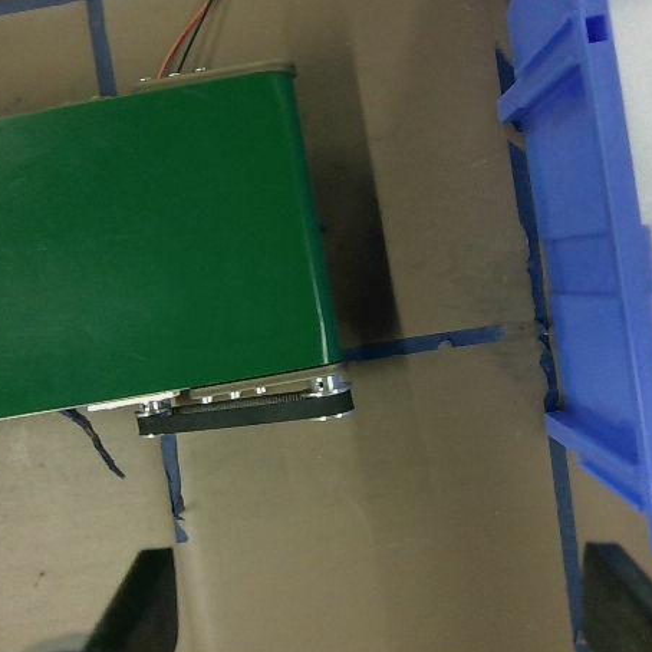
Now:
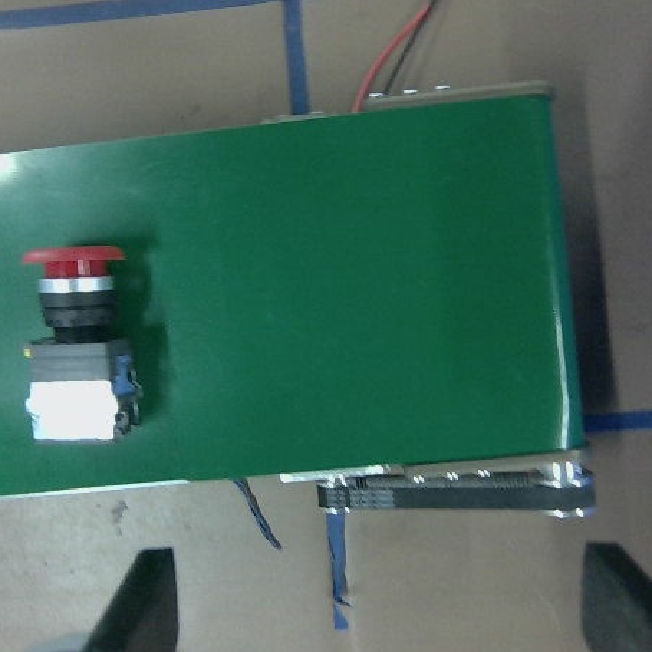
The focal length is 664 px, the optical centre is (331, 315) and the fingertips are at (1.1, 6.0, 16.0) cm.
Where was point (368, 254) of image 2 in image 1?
[151, 212]
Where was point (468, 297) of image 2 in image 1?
[235, 244]
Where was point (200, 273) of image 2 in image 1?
[20, 233]
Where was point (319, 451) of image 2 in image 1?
[121, 382]
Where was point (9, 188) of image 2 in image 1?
out of view
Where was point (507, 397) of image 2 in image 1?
[273, 325]
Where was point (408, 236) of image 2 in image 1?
[182, 194]
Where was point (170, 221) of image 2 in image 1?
out of view
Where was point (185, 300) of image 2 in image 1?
[9, 258]
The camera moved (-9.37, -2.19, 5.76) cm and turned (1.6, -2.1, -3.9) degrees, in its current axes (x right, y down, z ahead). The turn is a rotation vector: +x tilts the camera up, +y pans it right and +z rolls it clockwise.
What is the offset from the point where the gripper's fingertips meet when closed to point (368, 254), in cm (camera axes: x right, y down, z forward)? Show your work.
Same point in image 1: (151, 212)
Lens distortion: small
Without the rotation = (151, 212) rotated by (-1.6, 2.1, 3.9) degrees = (184, 221)
Disparity in x = 184 - 368 = -184 px
Pixels from centre = 184 - 331 = -147 px
Depth = (focal length × move right - pixels from centre × move ahead) / disparity = (664 × (-9.37) - (-147) × 5.76) / (-184) = (-6221.68 - (-846.72)) / (-184) = -5374.96 / (-184) = 29.2 cm
Right of the camera = (x - centre x) × depth / focal length = (368 - 331) × 29.2 / 664 = 1.6 cm
Down from the camera = (y - centre y) × depth / focal length = (254 - 315) × 29.2 / 664 = -2.7 cm
Offset = (right, down, depth) - fingertips = (1.6, -2.7, 29.2) - (1.1, 6.0, 16.0) = (0.5, -8.7, 13.2) cm
Between the fingers? no
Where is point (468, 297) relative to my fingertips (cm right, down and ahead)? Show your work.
Same point in image 1: (235, 244)
Lens distortion: small
Without the rotation = (235, 244) rotated by (-1.6, 2.1, 3.9) degrees = (264, 257)
Disparity in x = 264 - 468 = -204 px
Pixels from centre = 264 - 331 = -67 px
Depth = (focal length × move right - pixels from centre × move ahead) / disparity = (664 × (-9.37) - (-67) × 5.76) / (-204) = (-6221.68 - (-385.92)) / (-204) = -5835.76 / (-204) = 28.6 cm
Right of the camera = (x - centre x) × depth / focal length = (468 - 331) × 28.6 / 664 = 5.9 cm
Down from the camera = (y - centre y) × depth / focal length = (297 - 315) × 28.6 / 664 = -0.8 cm
Offset = (right, down, depth) - fingertips = (5.9, -0.8, 28.6) - (1.1, 6.0, 16.0) = (4.8, -6.8, 12.6) cm
Between the fingers? no
